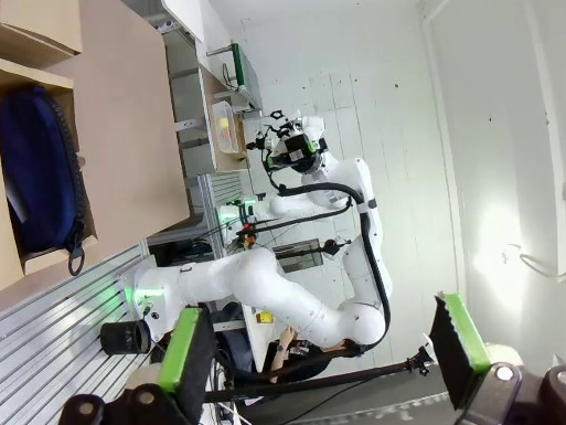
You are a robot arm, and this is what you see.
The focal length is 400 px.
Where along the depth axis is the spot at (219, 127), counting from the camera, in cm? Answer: 216.0cm.
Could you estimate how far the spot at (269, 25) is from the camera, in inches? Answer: 137.5in.
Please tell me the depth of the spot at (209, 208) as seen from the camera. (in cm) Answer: 208.2cm.
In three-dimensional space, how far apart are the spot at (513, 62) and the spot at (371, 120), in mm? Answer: 1532mm.
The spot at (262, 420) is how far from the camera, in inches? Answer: 128.5in.
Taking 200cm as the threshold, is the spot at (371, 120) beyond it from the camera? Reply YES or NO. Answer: YES.
